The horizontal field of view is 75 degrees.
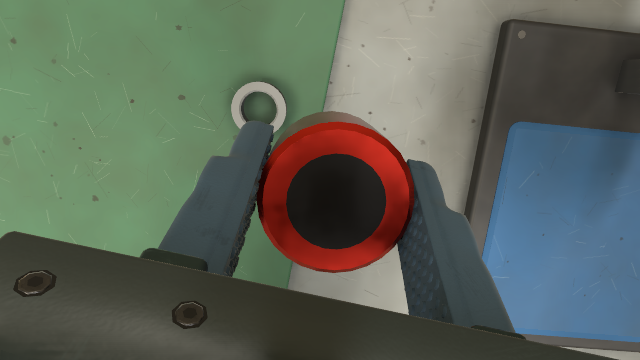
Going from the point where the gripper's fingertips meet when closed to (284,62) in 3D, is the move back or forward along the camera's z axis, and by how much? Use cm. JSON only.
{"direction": "forward", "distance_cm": 14.4}

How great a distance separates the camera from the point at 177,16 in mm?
287

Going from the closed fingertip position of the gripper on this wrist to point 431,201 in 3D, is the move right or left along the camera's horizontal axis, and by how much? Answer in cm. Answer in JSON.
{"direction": "right", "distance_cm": 2.8}

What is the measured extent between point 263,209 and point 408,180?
4.4 cm

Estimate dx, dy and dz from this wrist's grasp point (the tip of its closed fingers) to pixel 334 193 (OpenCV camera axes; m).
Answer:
(-0.001, 0.009, -0.028)

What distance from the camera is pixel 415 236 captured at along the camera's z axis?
122 millimetres

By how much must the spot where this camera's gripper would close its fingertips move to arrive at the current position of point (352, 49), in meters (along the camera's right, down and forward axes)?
(0.018, -0.089, 0.149)

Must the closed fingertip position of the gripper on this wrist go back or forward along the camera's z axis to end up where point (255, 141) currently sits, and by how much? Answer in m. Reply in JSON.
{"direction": "back", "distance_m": 0.022}

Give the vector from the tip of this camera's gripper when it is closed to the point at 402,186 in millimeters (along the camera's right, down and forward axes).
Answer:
(19, 7, -28)

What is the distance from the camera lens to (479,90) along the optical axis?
1.022 feet

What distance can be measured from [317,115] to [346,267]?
0.170 ft

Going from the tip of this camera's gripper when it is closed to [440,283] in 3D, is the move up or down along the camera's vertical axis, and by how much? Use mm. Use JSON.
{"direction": "down", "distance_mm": 30}

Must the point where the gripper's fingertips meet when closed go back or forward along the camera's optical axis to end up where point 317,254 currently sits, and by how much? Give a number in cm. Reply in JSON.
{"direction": "back", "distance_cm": 2.3}

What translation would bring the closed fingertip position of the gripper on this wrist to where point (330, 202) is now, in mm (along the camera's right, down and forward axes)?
(-2, 12, -28)

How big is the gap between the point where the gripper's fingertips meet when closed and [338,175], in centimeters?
3.0

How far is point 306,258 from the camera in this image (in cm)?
12.9

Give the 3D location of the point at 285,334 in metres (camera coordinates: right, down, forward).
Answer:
(-0.005, 0.022, 0.059)

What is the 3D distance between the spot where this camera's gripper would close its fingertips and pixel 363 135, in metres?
0.034

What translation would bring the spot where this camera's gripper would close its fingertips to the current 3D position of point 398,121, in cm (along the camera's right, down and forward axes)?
(5.4, -3.9, 16.3)

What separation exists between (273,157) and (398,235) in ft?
0.147
